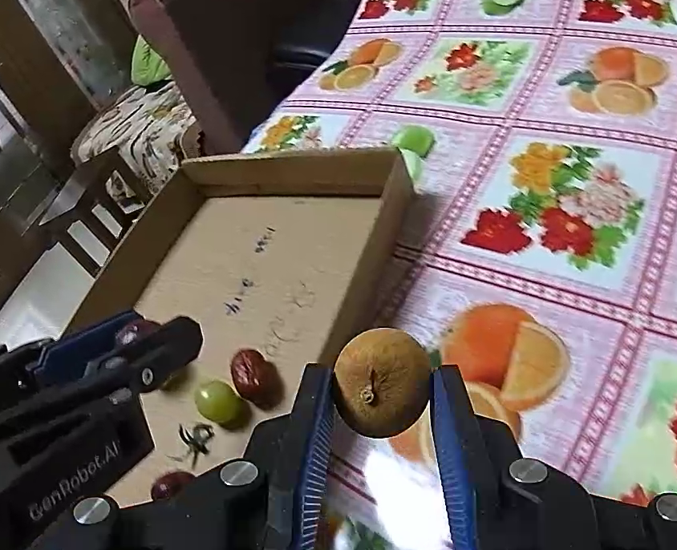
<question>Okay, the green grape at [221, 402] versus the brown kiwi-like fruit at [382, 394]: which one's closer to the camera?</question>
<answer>It looks like the brown kiwi-like fruit is nearer.</answer>
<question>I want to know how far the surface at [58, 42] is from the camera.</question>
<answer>Estimated at 249.8 cm.</answer>
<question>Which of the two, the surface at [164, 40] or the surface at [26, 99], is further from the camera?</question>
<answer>the surface at [26, 99]</answer>
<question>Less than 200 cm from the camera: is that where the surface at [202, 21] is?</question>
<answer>yes</answer>
